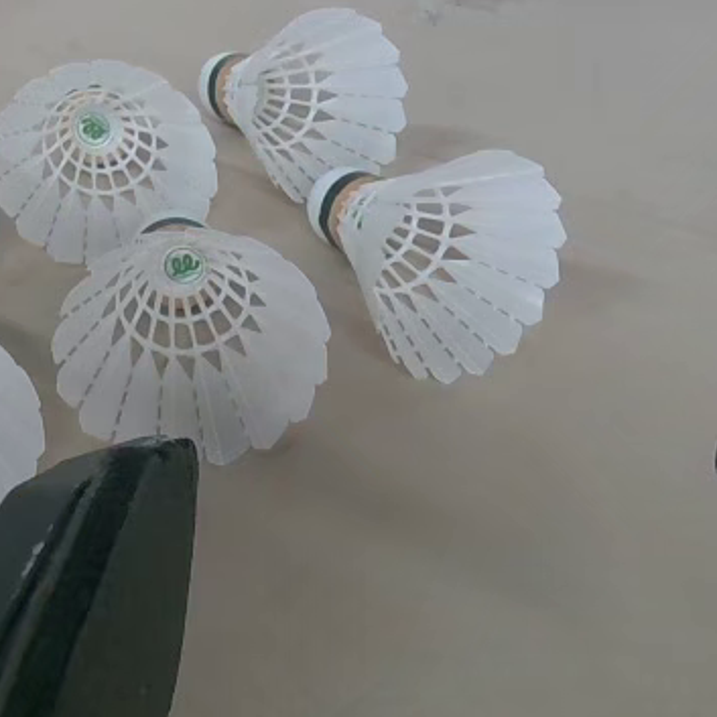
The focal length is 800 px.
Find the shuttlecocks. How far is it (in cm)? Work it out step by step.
Position in the image: (187, 334)
Edge pixels: (61, 312), (325, 370)
Size in the image = √((325 - 61)² + (370 - 312)²) = 270 px
Physical size ≈ 6.5 cm
Depth = focal length · physical size / size in the image = 800 · 6.5 / 270 = 19.3 cm
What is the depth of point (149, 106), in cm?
23.7
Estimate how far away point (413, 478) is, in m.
0.181
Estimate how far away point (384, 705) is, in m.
0.145
